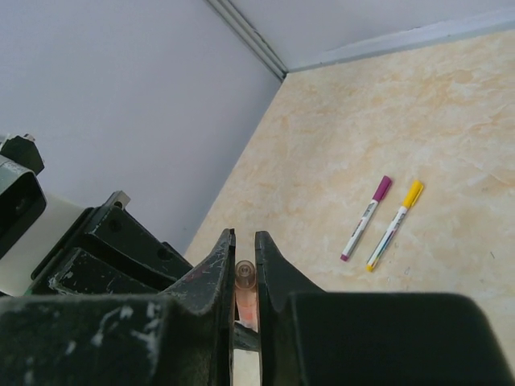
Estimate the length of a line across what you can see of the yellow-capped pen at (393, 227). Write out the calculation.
Physical span ~ 13.9 cm
Edges: (369, 270), (420, 182)
Apparent span = sqrt((420 - 369)**2 + (270 - 182)**2) = 102 px
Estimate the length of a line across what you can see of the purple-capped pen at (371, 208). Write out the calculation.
Physical span ~ 13.9 cm
Edges: (343, 260), (388, 178)
Apparent span = sqrt((388 - 343)**2 + (260 - 178)**2) = 94 px
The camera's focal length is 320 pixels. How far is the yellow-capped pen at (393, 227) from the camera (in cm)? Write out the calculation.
Distance = focal length * physical span / apparent span = 320 * 13.9 / 102 = 43.6 cm
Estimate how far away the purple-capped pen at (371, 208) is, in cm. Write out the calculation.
Distance = focal length * physical span / apparent span = 320 * 13.9 / 94 = 47.3 cm
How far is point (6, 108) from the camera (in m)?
0.577
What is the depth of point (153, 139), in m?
0.740
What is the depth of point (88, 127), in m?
0.660
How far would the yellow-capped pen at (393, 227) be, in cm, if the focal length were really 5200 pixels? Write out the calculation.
Distance = focal length * physical span / apparent span = 5200 * 13.9 / 102 = 708.6 cm
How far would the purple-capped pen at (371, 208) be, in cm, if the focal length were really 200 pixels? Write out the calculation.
Distance = focal length * physical span / apparent span = 200 * 13.9 / 94 = 29.6 cm
